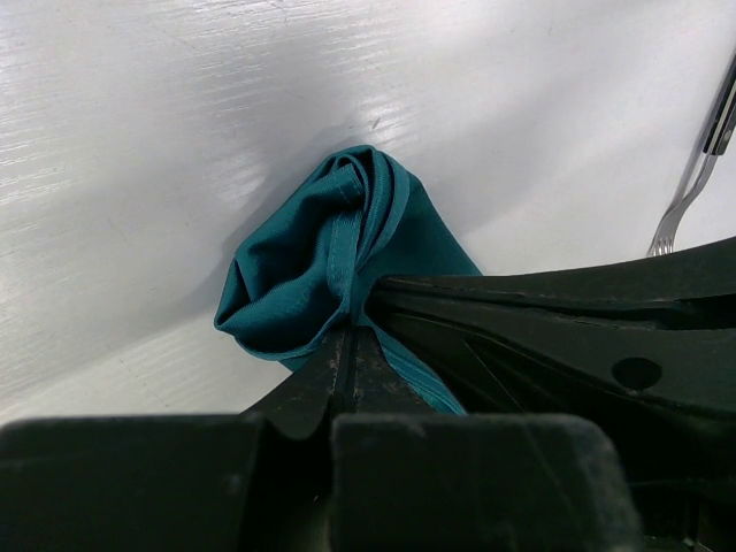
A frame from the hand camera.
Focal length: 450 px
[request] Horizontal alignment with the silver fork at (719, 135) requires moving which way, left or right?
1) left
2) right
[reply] 2
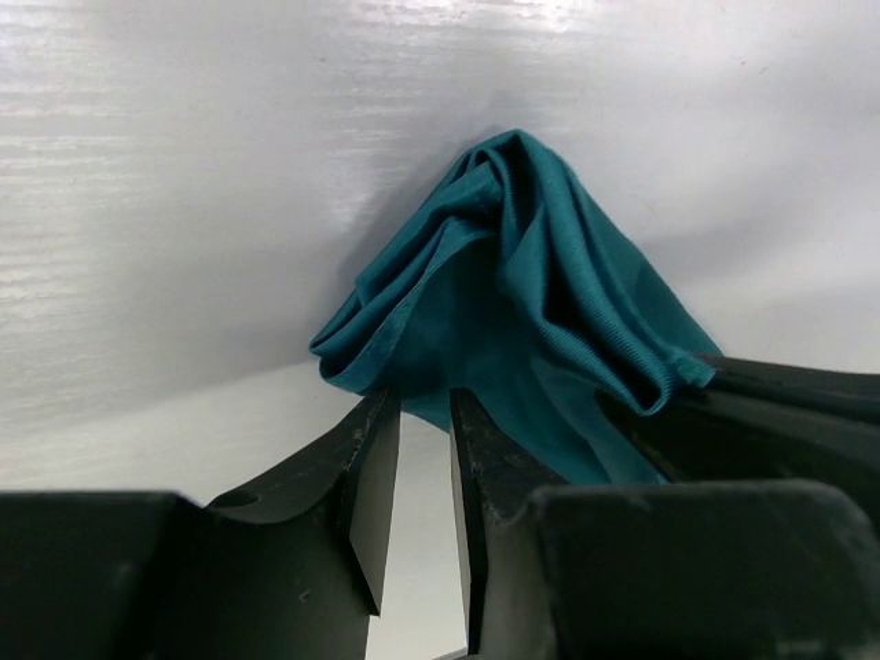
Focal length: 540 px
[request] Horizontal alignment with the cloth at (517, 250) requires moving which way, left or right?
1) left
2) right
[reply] 2
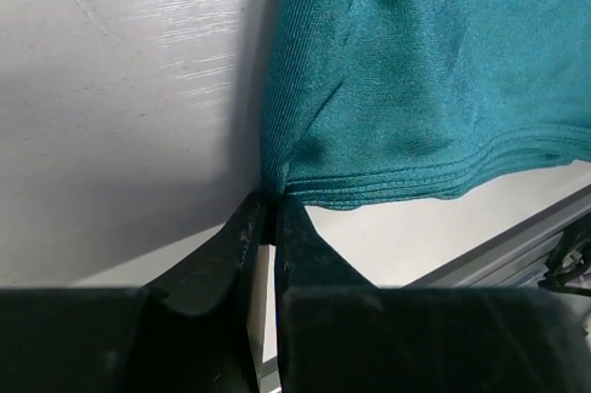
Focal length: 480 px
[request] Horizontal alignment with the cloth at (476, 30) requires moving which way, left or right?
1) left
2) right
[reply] 2
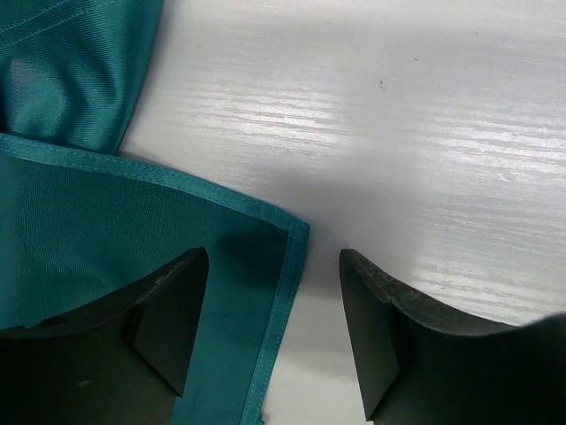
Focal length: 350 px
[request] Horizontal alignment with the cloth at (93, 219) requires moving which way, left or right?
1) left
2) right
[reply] 1
